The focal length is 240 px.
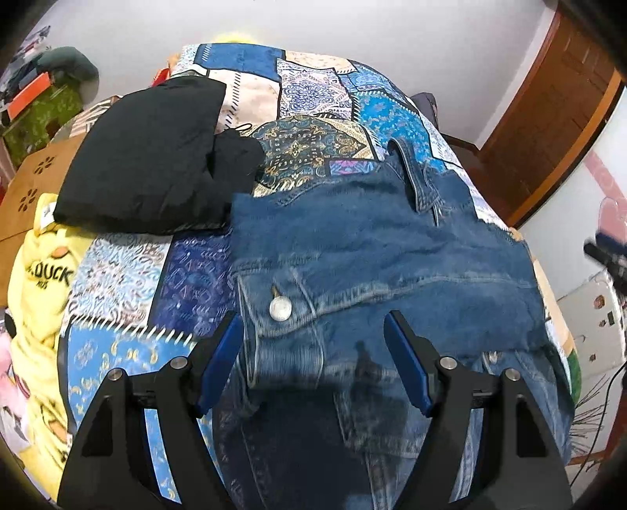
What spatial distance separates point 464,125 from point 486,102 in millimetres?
327

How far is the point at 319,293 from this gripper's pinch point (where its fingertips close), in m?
0.06

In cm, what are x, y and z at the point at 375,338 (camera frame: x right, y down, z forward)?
(4.7, 6.5, 17.2)

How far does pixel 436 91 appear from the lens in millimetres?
1269

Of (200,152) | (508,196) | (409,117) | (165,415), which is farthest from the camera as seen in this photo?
(508,196)

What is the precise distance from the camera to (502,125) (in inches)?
53.93

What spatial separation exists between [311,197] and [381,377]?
8.02 inches

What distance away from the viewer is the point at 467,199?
0.34 m

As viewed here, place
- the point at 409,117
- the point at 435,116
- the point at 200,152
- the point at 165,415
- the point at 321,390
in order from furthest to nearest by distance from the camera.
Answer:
the point at 435,116 → the point at 409,117 → the point at 200,152 → the point at 321,390 → the point at 165,415

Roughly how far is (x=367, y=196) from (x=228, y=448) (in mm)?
300

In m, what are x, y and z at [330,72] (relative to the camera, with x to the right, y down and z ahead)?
(0.046, -0.499, 0.529)

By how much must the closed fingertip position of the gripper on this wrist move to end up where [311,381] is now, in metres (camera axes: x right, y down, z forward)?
(-0.002, 0.054, 0.020)

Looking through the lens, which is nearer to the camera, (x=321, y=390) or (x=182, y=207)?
(x=321, y=390)

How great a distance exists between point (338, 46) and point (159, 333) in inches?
58.24

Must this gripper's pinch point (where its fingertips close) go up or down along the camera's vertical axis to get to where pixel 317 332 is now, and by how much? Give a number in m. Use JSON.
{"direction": "down", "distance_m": 0.024}

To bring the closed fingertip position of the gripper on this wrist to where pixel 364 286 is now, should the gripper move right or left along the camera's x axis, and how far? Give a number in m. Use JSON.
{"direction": "right", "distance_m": 0.043}

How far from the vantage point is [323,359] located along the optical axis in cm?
15.9

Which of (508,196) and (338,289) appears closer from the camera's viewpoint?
(338,289)

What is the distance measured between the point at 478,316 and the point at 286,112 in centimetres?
50.7

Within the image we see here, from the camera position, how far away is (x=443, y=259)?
246 millimetres

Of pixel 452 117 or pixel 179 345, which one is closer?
pixel 179 345

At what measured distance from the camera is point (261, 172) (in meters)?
0.32

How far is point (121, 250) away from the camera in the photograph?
236mm

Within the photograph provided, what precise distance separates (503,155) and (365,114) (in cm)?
188.3

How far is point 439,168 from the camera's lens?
49.4 cm

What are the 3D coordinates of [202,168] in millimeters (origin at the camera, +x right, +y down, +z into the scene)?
(-122, -93, 233)

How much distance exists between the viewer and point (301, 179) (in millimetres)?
308
